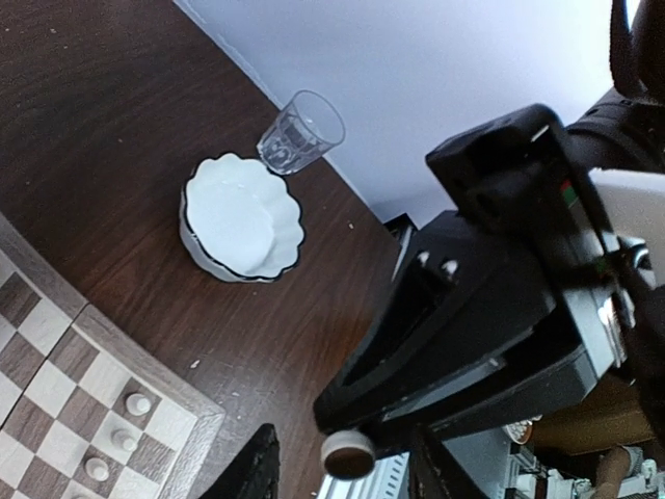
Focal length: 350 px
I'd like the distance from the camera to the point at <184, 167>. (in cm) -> Approximately 34.2 cm
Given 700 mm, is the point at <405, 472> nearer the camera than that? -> Yes
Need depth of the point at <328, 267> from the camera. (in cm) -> Approximately 45.1 cm
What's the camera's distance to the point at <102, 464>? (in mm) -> Approximately 174 mm
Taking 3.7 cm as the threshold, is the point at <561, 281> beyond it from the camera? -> Yes
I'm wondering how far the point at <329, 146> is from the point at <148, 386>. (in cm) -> Approximately 31.6 cm
